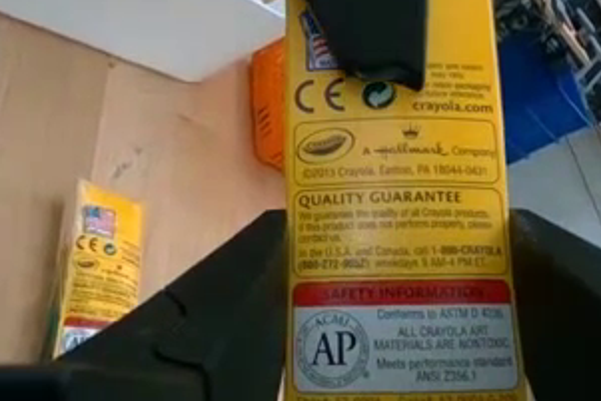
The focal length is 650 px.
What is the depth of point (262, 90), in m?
0.426
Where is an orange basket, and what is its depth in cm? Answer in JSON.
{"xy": [260, 100], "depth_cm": 42.3}
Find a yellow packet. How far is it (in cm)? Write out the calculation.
Location: (406, 400)
Endpoints: (288, 214), (506, 214)
Size in the image = 506 - 288 = 218 px
Real size ≈ 3.4 cm
Distance = focal length × real size / size in the image = 650 × 3.4 / 218 = 10.1 cm
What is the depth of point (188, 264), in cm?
32.1
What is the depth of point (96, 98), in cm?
32.4
